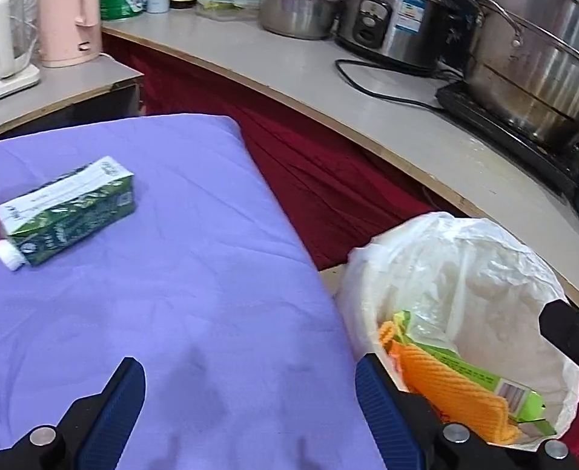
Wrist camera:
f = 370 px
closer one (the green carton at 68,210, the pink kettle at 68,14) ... The green carton
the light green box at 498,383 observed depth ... 0.25 m
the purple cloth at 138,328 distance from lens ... 0.25 m
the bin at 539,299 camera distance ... 0.34 m
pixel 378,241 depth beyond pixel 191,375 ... 0.10 m
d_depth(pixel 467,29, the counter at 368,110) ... 0.27 m
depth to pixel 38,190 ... 0.26 m
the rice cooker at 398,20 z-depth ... 0.63 m
